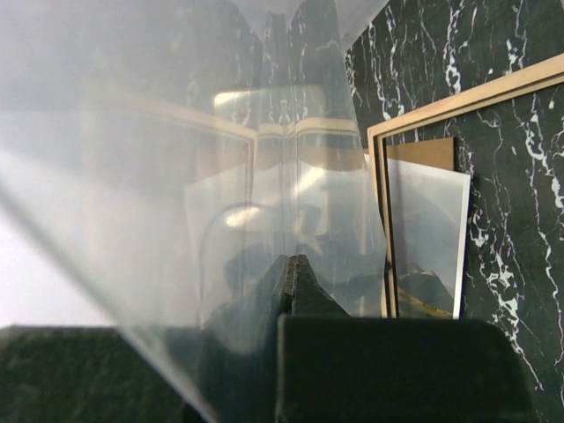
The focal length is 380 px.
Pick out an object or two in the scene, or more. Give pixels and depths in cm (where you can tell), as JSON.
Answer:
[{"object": "brown backing panel", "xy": [422, 152], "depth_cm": 54.6}, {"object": "pane", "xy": [110, 159]}]

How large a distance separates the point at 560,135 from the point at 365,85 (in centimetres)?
41.6

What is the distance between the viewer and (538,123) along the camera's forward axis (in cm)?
35.9

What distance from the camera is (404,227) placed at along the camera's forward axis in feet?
2.001

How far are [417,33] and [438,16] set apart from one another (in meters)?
0.049

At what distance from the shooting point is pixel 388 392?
29 millimetres

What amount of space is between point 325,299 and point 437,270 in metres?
0.489

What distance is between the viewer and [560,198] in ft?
1.123

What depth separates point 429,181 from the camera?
532 mm

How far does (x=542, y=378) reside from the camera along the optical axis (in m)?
0.377

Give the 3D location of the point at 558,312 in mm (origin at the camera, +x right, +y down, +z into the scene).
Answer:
(271, 99, 353)

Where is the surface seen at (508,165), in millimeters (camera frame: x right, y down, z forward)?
(246, -51, 398)

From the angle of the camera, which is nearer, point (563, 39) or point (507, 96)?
point (563, 39)

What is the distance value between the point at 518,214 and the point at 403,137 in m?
0.243

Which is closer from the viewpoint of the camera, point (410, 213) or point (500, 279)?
point (500, 279)

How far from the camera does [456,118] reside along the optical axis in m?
0.472

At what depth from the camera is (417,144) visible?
55.8 centimetres

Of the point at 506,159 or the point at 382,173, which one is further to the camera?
the point at 382,173
